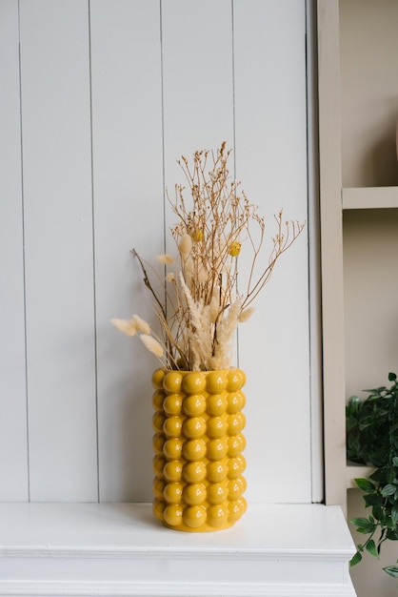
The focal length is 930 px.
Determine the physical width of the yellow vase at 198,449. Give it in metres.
About 0.114 metres.
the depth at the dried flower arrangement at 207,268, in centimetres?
The depth is 121.9 centimetres.
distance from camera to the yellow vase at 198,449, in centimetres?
Around 117.4 centimetres.
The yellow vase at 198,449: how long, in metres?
Probably 0.202 metres.
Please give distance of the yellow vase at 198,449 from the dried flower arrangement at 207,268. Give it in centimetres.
23.5 centimetres or so.
